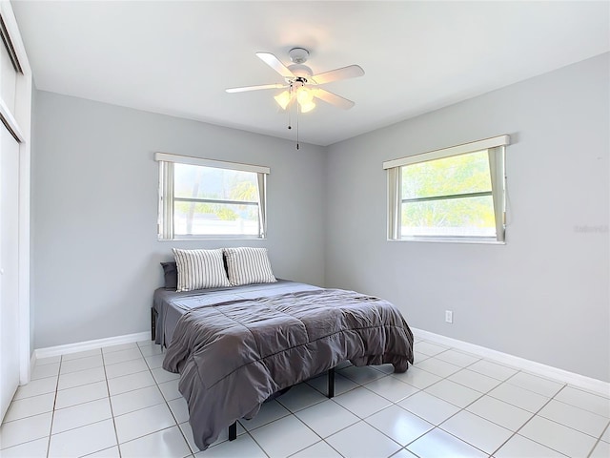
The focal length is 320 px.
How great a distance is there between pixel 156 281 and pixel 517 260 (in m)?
3.65

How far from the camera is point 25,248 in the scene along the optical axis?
2436 millimetres

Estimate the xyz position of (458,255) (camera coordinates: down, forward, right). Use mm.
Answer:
(268, 3277, 1576)

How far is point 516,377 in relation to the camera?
2.64m

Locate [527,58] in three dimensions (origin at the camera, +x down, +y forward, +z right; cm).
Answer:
(-131, 246, 171)

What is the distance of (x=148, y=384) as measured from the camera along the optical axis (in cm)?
249

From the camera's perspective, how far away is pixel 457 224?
131 inches

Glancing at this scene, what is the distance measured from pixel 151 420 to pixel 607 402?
310 centimetres

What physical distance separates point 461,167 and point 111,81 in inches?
135

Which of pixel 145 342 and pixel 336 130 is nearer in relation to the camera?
pixel 145 342

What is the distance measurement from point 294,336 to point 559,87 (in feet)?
9.47

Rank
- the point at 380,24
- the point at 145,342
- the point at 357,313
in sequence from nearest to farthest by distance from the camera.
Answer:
the point at 380,24 → the point at 357,313 → the point at 145,342

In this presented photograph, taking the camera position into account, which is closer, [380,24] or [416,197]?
[380,24]

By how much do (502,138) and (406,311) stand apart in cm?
208

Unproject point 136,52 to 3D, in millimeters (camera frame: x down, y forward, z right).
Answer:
(-1309, 2369, -1245)

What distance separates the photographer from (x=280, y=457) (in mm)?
1675

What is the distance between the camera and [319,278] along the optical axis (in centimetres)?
496

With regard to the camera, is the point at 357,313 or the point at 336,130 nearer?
the point at 357,313

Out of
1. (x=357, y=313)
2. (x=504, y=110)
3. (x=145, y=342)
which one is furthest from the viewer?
(x=145, y=342)

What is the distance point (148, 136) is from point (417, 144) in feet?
9.93

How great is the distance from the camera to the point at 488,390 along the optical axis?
2.40m

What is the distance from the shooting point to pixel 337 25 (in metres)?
2.05

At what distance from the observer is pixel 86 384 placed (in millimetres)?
2477
